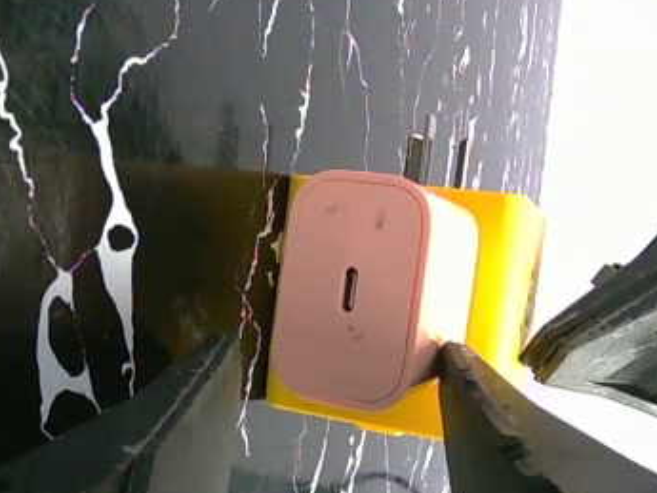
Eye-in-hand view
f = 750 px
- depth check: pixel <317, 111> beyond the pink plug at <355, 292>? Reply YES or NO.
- YES
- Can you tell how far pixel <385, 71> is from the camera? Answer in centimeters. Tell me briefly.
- Along the camera's viewing axis, pixel <385, 71> is 25.3 centimeters out.
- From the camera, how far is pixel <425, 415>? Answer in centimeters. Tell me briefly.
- From the lens, pixel <425, 415> is about 16.1 centimeters away.
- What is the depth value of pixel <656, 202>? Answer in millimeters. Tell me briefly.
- Pixel <656, 202> lies at roughly 792 millimeters from the camera.
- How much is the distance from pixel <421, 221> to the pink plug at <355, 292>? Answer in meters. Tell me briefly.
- Going straight from pixel <421, 221> to the pink plug at <355, 292> covers 0.019 meters.
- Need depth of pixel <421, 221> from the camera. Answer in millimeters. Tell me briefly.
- The range from the camera to pixel <421, 221> is 136 millimeters.
